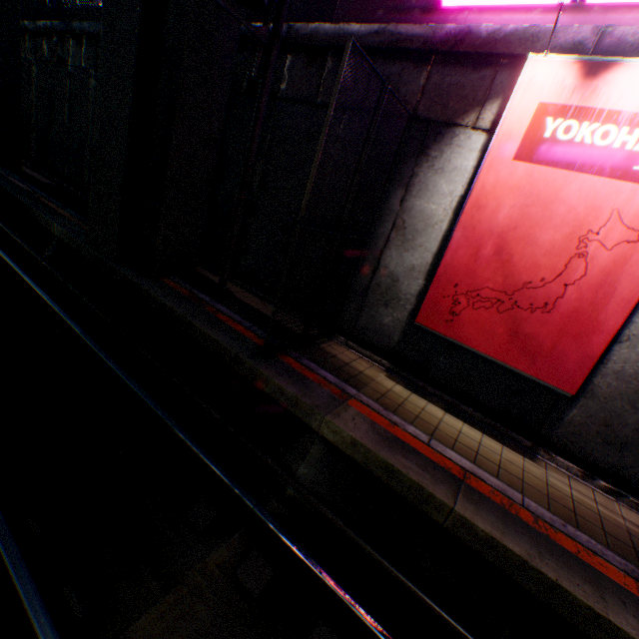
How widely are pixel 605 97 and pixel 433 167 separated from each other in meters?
2.48

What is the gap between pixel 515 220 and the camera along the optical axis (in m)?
4.98

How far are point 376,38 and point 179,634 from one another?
9409 millimetres

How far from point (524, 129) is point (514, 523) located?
549 cm

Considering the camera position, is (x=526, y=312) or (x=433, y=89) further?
(x=433, y=89)

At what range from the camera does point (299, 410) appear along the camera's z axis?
5.12 metres

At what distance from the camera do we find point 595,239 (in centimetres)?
449

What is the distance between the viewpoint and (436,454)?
15.7 feet

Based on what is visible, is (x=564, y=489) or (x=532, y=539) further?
(x=564, y=489)

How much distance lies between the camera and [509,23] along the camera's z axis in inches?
217

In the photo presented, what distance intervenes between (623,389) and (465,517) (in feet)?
11.4

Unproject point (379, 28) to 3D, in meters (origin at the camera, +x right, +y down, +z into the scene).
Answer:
(1.17, -5.64, 6.19)

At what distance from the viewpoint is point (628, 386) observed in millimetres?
4988

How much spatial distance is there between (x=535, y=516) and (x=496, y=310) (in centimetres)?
295

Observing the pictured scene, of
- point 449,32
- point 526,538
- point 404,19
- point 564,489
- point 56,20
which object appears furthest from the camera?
point 56,20

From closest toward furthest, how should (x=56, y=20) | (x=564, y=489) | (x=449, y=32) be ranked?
1. (x=564, y=489)
2. (x=449, y=32)
3. (x=56, y=20)

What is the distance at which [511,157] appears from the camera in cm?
491

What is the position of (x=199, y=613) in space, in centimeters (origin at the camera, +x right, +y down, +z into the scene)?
(-122, 298, 324)

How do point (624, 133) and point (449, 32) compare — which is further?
point (449, 32)

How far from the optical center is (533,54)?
4.98 metres

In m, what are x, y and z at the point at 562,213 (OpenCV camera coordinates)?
(3.54, -1.55, 4.66)

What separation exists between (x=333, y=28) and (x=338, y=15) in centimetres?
84

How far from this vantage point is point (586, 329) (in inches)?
184
